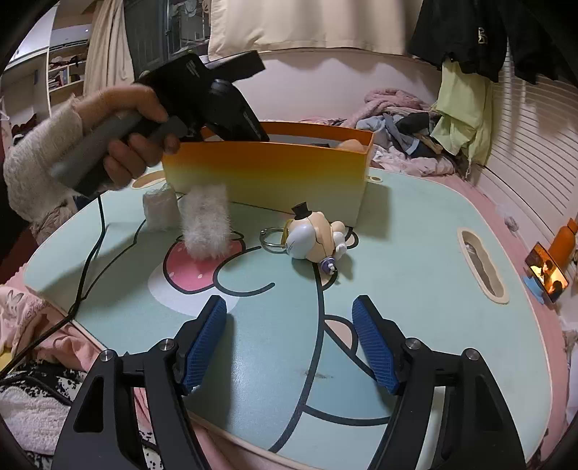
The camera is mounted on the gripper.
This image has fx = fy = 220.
The table located at 416,290 is how far from the camera (inches)? Digits only.
5.4

How far is the point at 314,340 from me, looking through this camera (inches)? Digits only.
4.4

the point at 281,423 vs the point at 157,333, which is further away
point at 157,333

How much distance lies between the point at 342,202 and the table located at 416,290, point to point (inches)? Digits only.
3.7

Is the separation between the point at 342,202 and the camera under 4 inches? Return a boolean.
false

I'm trying to tell which is farther from the camera, the point at 436,404 or the point at 389,198.
point at 389,198

Check: the point at 294,349 nearer than 8 inches to camera? Return a boolean.
true

